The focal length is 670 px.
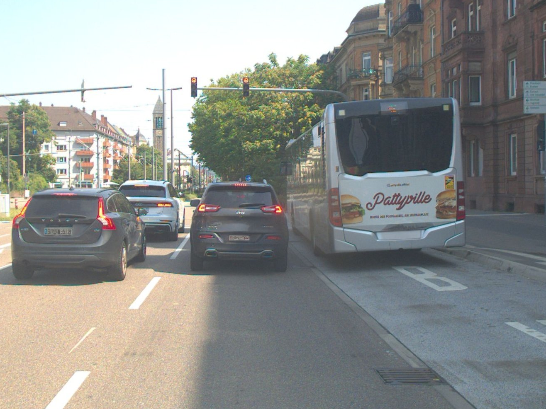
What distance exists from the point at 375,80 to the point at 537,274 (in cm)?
5821

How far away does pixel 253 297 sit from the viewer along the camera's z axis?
9.61 meters

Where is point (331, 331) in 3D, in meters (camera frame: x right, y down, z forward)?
(0.64, 1.32, 7.39)

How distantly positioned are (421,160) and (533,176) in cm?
1963

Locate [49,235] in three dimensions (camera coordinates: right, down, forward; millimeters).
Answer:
(-3473, 455, 10301)

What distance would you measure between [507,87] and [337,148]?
23.2 m

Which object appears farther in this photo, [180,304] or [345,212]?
[345,212]

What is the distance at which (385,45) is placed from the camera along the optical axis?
54776 mm

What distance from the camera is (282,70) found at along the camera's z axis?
68.4m

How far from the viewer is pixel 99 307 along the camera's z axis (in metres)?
8.54

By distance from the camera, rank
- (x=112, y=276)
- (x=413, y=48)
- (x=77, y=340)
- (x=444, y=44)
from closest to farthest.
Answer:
(x=77, y=340)
(x=112, y=276)
(x=444, y=44)
(x=413, y=48)

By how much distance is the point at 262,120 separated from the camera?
72.1 metres

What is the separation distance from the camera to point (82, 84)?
1131 inches

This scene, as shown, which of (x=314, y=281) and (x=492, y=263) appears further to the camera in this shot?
(x=492, y=263)

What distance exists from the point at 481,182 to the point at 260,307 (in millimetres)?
28608

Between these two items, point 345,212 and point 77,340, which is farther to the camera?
point 345,212

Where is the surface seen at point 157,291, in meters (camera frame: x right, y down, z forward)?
(-1.72, 1.24, 9.99)

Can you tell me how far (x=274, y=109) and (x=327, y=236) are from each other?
186 ft

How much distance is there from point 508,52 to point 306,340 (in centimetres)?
2878

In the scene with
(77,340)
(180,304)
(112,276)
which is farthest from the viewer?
(112,276)

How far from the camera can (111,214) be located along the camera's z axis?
1071 centimetres

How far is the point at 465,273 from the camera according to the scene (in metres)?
11.4

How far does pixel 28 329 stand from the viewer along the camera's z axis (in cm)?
721
